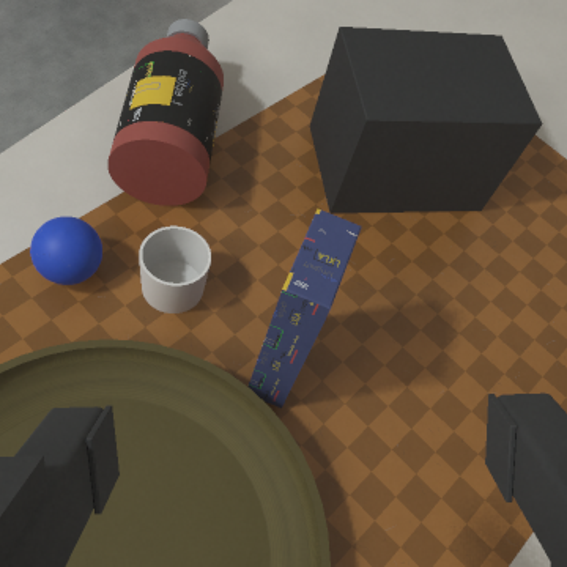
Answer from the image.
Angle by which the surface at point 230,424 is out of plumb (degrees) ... 64 deg
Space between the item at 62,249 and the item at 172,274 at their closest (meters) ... 0.02 meters
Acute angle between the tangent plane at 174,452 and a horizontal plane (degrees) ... 0 deg
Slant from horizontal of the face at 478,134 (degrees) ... 90 deg
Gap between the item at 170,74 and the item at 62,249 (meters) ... 0.04 meters
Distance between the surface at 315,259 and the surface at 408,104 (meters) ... 0.16 meters
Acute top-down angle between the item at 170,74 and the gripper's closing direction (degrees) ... 85 deg
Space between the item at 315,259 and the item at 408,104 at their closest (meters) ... 0.10 meters
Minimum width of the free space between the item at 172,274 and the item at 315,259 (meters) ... 0.05 meters
